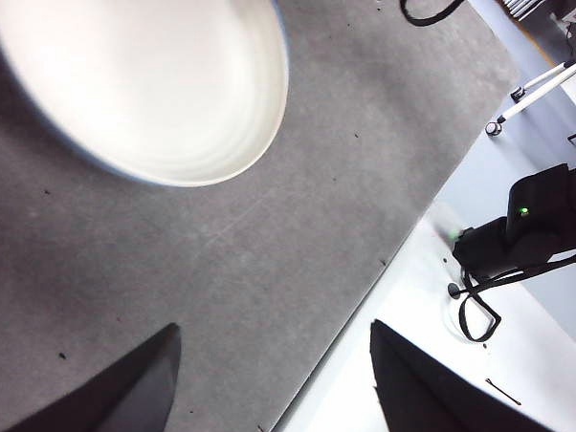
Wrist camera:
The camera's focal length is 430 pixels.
Query: image from the wrist: is it up or down to get on the white plate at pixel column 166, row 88
Result: up
Query: Along the gripper's axis, how far is the white plate ahead of the jaws in centimeters? Just the number.
Result: 26.1
Query: Is the white plate leftwards compared to the claw? True or false?
Result: true
